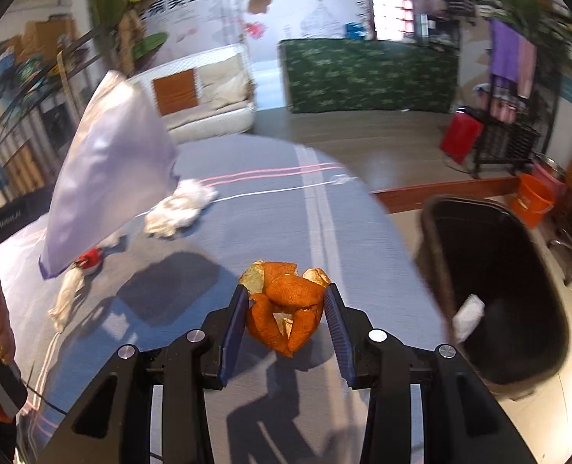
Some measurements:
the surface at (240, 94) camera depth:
4.0 feet
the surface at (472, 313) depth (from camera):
1.1 feet
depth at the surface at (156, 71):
4.4 feet
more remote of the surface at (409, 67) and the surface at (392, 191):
the surface at (409, 67)
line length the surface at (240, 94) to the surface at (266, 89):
3.8 feet
